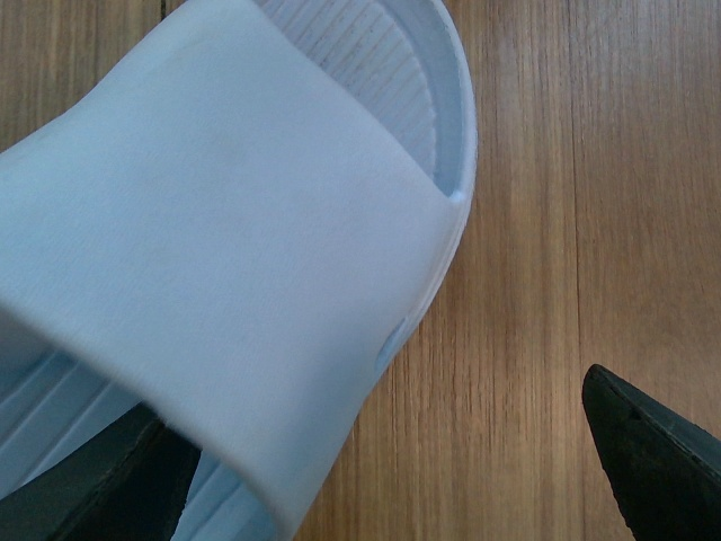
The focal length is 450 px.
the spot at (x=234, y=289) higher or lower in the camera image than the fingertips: higher
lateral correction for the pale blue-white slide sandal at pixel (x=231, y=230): left
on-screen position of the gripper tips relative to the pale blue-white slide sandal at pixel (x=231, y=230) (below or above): below
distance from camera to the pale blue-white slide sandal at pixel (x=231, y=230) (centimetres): 7.9
